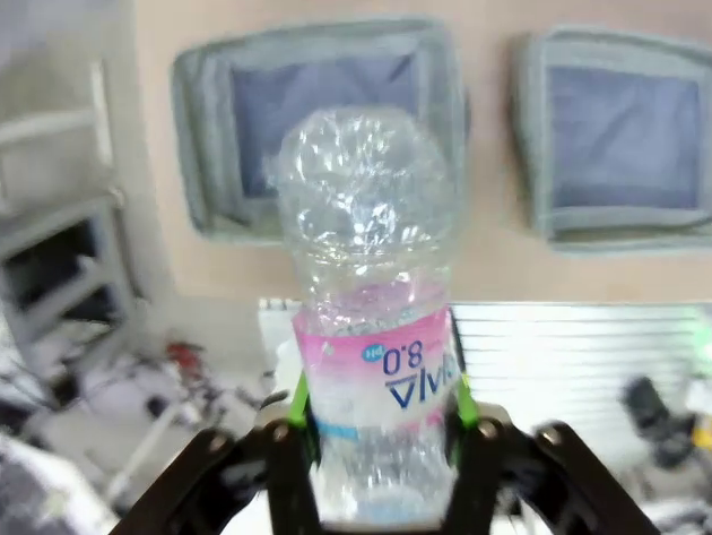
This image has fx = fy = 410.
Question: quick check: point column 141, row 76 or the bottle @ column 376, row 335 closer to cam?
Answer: The bottle @ column 376, row 335

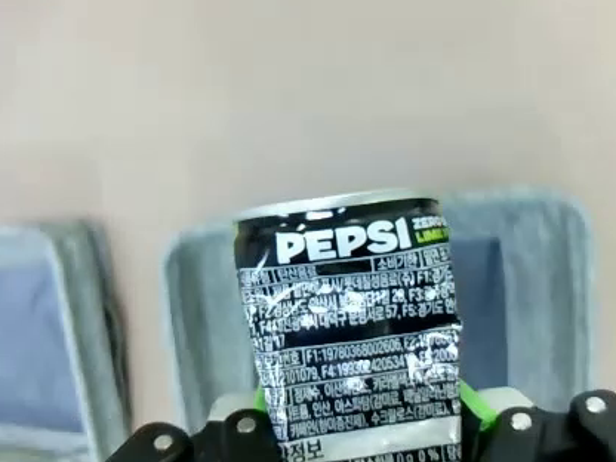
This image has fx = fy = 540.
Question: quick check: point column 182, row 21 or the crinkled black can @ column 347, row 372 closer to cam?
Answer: The crinkled black can @ column 347, row 372

